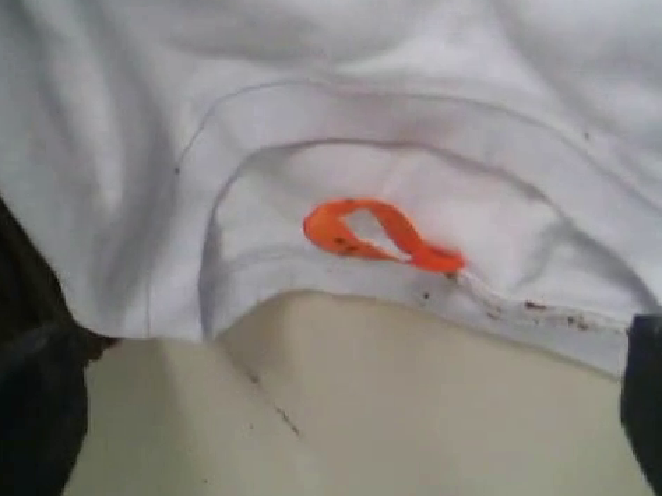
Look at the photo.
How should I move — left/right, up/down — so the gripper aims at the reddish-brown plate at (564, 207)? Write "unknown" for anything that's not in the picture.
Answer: unknown
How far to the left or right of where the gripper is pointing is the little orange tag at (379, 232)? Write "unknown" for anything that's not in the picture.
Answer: From here, 0.8 cm to the right.
